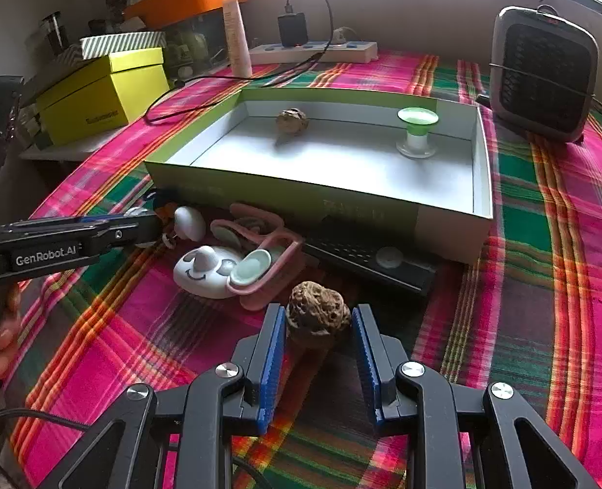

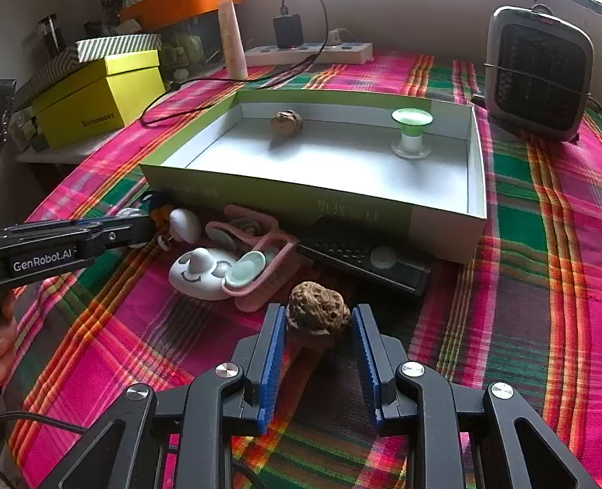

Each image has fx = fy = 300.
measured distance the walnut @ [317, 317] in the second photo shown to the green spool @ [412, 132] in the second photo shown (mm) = 165
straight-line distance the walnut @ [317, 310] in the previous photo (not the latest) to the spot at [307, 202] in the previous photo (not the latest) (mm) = 67
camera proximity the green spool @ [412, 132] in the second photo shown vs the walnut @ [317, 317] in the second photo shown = walnut
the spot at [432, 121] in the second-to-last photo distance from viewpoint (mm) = 195
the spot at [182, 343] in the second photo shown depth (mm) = 144
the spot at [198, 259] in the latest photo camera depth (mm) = 148
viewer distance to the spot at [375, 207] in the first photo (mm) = 146
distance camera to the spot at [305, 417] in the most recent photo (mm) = 112
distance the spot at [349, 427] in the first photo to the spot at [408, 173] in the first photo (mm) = 171
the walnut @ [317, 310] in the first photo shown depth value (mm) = 120
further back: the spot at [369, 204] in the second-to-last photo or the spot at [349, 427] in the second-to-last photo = spot at [369, 204] in the second-to-last photo
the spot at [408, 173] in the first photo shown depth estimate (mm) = 204
